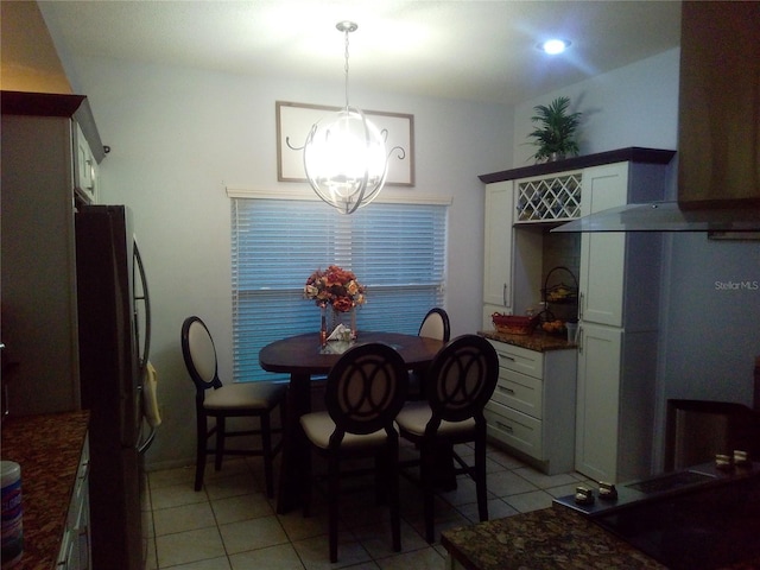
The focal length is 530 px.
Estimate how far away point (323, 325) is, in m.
3.32
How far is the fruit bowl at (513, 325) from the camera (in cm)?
373.8
